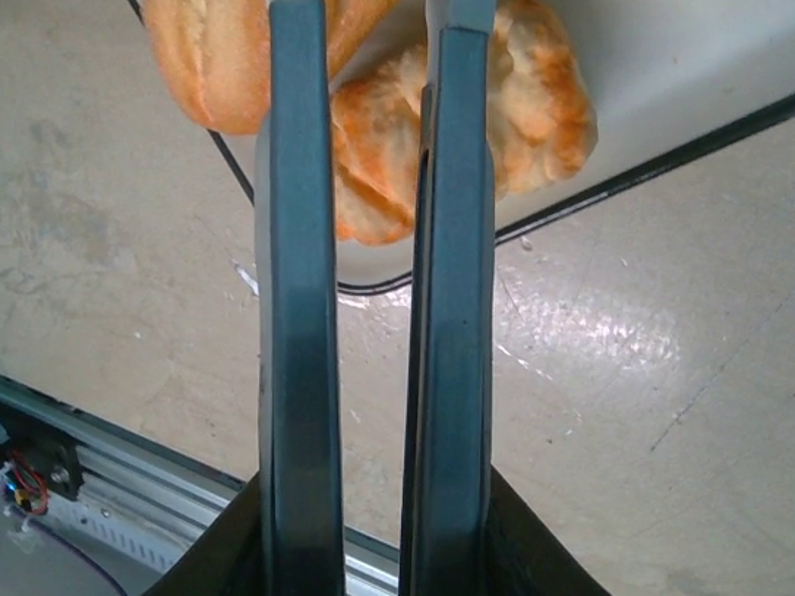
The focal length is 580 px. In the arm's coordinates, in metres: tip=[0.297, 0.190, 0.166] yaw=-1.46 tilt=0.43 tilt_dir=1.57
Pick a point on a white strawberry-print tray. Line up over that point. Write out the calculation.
White strawberry-print tray: at (690, 62)
Where the gripper would land: (536, 227)
Offset right in the picture: about 0.042 m
Offset up in the picture: about 0.058 m
Picture right, in the arm's axes = (cos(yaw), sin(yaw)) = (cos(-1.46), sin(-1.46)) = (0.111, -0.994)
Picture up, in the arm's axes = (-sin(yaw), cos(yaw)) = (0.994, 0.111)
Move = offset right * picture right + offset up * picture up = 0.042 * (0.111, -0.994) + 0.058 * (0.994, 0.111) = (0.062, -0.035) m
Target = tip + move = (0.297, 0.190) + (0.062, -0.035) = (0.359, 0.155) m
Distance to move = sqrt(0.062^2 + (-0.035)^2) = 0.071 m
Lined up already (within 0.02 m)? 0.071 >= 0.02, so no
